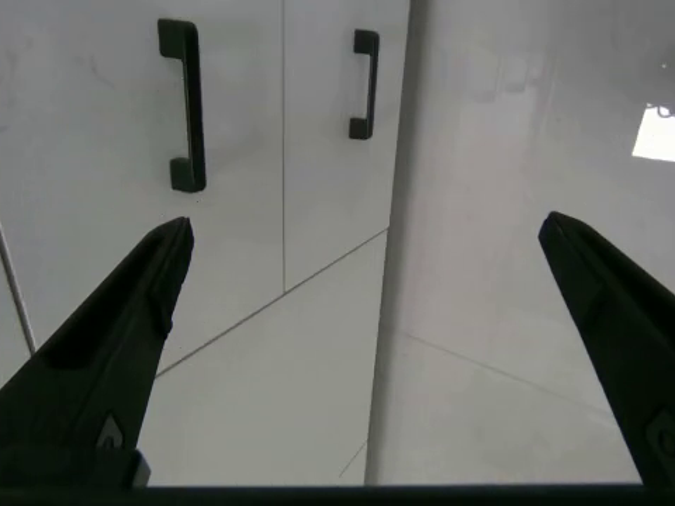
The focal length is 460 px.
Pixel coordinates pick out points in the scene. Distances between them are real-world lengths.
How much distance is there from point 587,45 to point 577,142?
104 millimetres

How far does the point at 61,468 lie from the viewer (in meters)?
0.060

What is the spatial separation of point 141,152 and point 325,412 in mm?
389

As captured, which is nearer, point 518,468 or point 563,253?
point 563,253

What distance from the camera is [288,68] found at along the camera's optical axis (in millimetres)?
411

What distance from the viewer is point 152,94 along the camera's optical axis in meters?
0.309

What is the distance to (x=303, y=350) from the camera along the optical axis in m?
0.503

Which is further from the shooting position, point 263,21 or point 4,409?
point 263,21

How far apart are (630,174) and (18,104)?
0.558 metres

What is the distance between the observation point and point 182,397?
14.80 inches

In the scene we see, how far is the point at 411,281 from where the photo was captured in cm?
67.5

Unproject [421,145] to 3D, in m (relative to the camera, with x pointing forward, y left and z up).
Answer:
(0.625, -0.114, 0.147)

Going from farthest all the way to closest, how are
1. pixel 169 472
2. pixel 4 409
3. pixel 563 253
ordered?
pixel 169 472 > pixel 563 253 > pixel 4 409

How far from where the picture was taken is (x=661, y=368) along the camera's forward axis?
0.082 m

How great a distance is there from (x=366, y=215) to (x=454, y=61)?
0.230 meters

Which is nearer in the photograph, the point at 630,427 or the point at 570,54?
the point at 630,427

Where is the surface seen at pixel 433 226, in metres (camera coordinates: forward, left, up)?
(0.639, -0.134, 0.036)

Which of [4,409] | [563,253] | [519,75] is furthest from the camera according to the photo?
[519,75]

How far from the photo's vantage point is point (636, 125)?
0.487 meters

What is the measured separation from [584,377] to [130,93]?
0.583 metres

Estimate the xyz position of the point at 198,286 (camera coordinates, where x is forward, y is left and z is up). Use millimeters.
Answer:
(367, 112, -27)

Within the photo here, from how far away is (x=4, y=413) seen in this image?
2.66 inches

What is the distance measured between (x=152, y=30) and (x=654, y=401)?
33.5 cm
